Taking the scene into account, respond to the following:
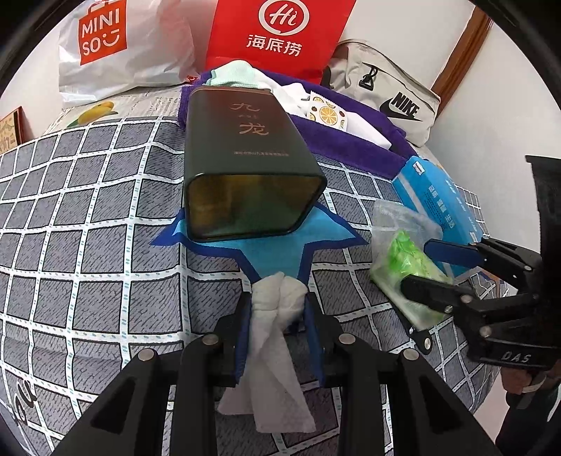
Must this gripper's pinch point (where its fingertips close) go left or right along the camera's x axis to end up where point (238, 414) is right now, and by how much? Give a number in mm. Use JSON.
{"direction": "left", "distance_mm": 19}

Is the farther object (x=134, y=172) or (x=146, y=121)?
(x=146, y=121)

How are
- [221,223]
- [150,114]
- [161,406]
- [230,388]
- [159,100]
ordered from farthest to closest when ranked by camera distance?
1. [159,100]
2. [150,114]
3. [221,223]
4. [230,388]
5. [161,406]

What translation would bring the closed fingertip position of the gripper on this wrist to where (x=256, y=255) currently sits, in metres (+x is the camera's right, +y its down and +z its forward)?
(-0.014, -0.027, 0.016)

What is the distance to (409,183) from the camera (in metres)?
0.229

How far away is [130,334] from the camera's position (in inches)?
3.62

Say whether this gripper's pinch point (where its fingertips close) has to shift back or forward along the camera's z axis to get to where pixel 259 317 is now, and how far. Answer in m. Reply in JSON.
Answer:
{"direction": "back", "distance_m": 0.027}

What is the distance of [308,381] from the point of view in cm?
10.9

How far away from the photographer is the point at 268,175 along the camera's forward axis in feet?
0.340

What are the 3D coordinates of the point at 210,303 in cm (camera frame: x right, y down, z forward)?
(-3.9, 3.5, 11.9)

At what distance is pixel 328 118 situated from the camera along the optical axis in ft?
0.785

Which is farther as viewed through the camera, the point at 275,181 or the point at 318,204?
the point at 318,204

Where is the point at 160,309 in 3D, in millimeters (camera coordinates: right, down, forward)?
(-66, 37, 106)

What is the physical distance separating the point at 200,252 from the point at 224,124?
8.2cm

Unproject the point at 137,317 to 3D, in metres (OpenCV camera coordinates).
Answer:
(-0.079, 0.042, 0.099)

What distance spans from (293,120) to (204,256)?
0.158 metres

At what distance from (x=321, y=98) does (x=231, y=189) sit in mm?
223

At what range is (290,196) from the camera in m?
0.125

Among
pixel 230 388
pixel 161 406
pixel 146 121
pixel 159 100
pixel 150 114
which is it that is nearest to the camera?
pixel 161 406

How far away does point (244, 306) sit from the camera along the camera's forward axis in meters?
0.103

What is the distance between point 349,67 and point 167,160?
0.416 m

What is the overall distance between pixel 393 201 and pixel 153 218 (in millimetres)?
260

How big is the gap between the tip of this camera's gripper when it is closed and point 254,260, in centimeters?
3.1

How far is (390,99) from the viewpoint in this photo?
33.7 centimetres

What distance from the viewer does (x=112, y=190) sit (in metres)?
0.130

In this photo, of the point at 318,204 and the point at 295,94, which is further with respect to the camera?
the point at 295,94

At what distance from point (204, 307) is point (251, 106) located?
0.141m
